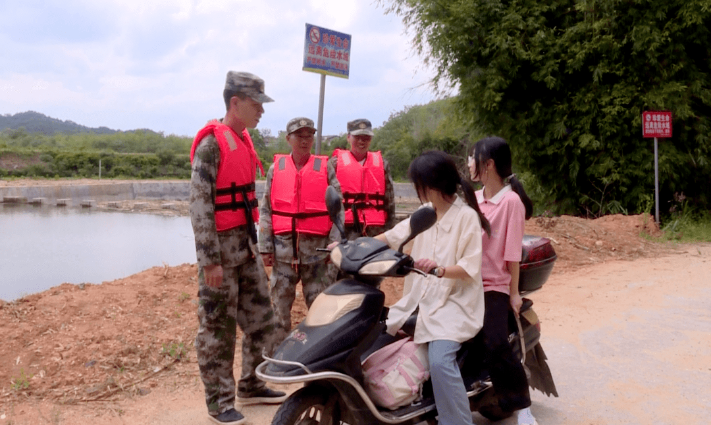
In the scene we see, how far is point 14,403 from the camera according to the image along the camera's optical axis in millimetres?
3994

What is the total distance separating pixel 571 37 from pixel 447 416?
41.7 feet

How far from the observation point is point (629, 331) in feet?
18.6

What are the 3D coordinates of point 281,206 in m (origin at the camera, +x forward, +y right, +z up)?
(4.57, -0.56, 0.04)

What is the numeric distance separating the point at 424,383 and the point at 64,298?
4355mm

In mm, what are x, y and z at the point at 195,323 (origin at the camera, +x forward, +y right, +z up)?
(5539, -1452, -1009)

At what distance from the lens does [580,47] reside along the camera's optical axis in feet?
44.2

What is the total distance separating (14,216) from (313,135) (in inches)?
499

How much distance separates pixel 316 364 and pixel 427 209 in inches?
30.3

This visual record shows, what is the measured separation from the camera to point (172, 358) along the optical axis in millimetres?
4793

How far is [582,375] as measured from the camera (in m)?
4.49

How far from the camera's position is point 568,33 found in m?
13.6

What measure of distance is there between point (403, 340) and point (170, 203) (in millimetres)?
18225

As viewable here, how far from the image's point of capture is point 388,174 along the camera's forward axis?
218 inches

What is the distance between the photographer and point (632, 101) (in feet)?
44.5

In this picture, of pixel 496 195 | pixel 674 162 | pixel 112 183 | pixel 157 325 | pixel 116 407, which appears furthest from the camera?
pixel 112 183

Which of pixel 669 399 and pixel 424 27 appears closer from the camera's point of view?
pixel 669 399

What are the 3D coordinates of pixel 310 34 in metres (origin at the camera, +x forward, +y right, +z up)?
(6.53, -0.48, 1.91)

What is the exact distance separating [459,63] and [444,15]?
3.86ft

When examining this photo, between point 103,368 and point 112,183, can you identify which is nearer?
point 103,368

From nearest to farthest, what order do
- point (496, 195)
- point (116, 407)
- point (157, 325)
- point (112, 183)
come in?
point (496, 195) → point (116, 407) → point (157, 325) → point (112, 183)

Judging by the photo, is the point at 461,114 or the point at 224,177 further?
the point at 461,114

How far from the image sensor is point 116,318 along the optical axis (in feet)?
18.1
